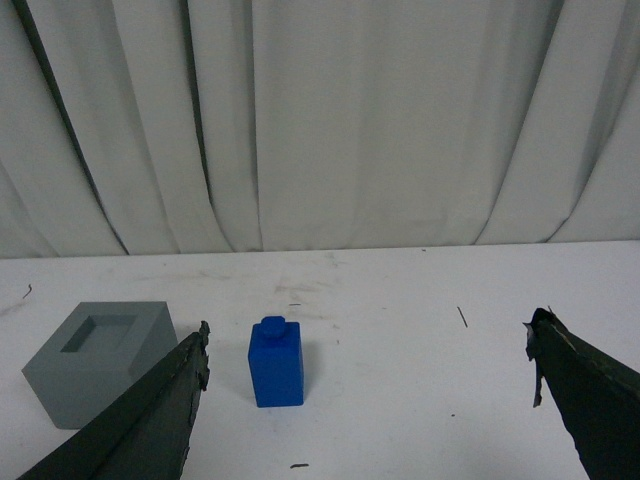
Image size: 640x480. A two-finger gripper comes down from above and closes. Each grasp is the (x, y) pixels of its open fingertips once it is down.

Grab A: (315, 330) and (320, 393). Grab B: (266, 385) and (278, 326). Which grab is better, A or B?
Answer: B

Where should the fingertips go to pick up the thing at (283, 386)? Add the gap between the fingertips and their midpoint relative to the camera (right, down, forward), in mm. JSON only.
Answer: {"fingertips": [[240, 352], [311, 351]], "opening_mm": 66, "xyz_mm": [-41, 99, 368]}

